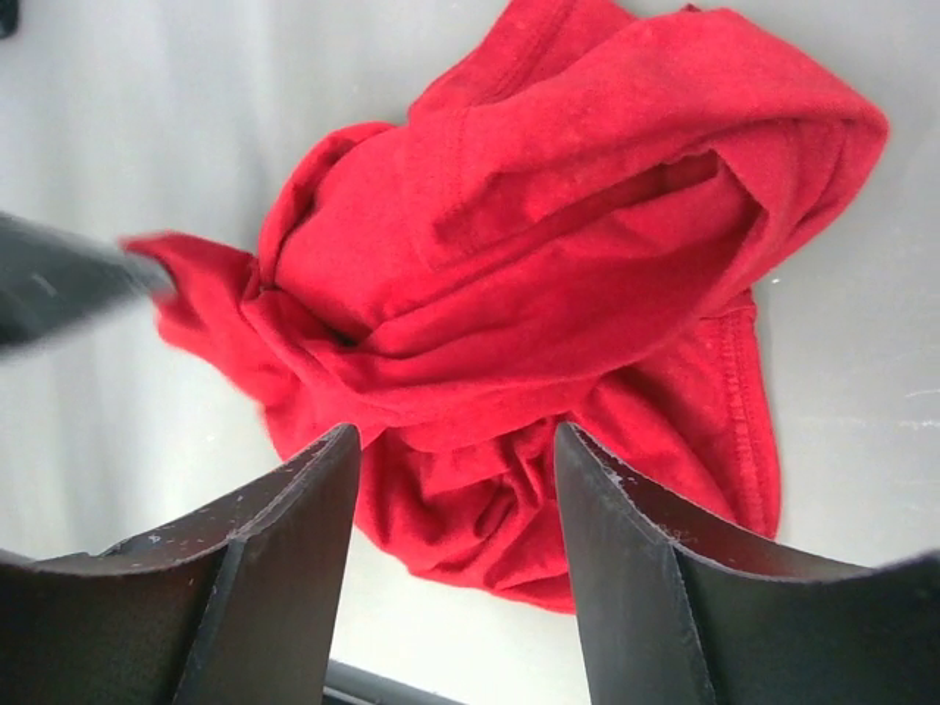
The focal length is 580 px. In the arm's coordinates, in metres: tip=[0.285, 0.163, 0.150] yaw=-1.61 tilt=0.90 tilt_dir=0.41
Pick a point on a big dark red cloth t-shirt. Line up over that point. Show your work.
Big dark red cloth t-shirt: pixel (491, 270)
Spot straight below the gripper: (576, 388)
Error right in the picture ≈ -0.037 m
Error up in the picture ≈ 0.049 m
Picture right, in the arm's axes = (cos(yaw), sin(yaw)) = (cos(-1.61), sin(-1.61)) = (-0.039, -0.999)
Picture up, in the arm's axes = (-sin(yaw), cos(yaw)) = (0.999, -0.039)
Move = error right · picture right + error up · picture up = -0.037 · (-0.039, -0.999) + 0.049 · (0.999, -0.039) = (0.050, 0.035) m
New position = tip + move = (0.285, 0.163) + (0.050, 0.035) = (0.335, 0.198) m
Distance to move = √(0.050² + 0.035²) = 0.061 m
Lined up to begin with (within 0.02 m)? 0.061 ≥ 0.02, so no
